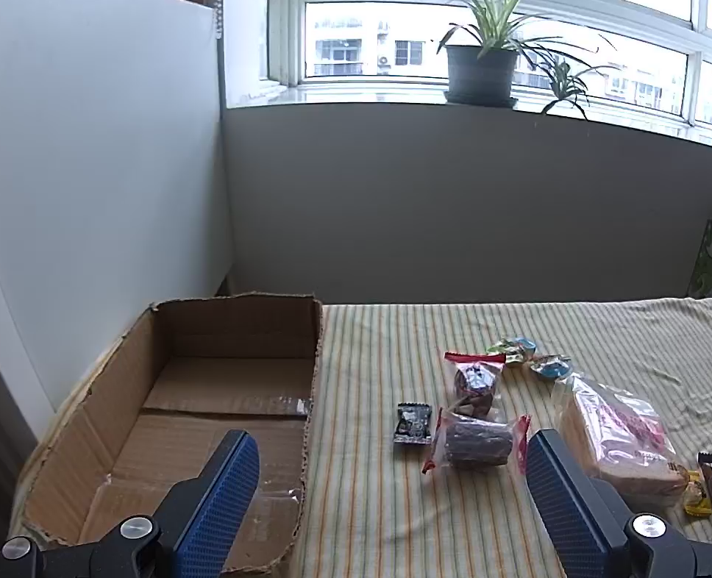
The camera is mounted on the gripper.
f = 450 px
1. which is deeper the cardboard box near x=210, y=417 or pixel x=300, y=107
pixel x=300, y=107
2. Which object lies further away from the lens, pixel x=126, y=421 or pixel x=571, y=170?
pixel x=571, y=170
3. Roughly how far is the cardboard box near x=210, y=417 from pixel x=36, y=341 in the actual scene in cm? Number only.
16.9
4. Depth reading at pixel x=174, y=207 in cm? Number only.
62.1
5. Please give distance of pixel x=571, y=170 from pixel x=517, y=458. Give it in cm. Number only.
71.9
6. Length of the straight line joining pixel x=186, y=77 and pixel x=126, y=421 in cm? Number only.
53.5
7. i need the depth for pixel x=36, y=341
Give it in cm. Number only.
31.3
8. How much farther into the scene does pixel x=186, y=77 lie than pixel x=517, y=458 in cm? Number only.
31.9
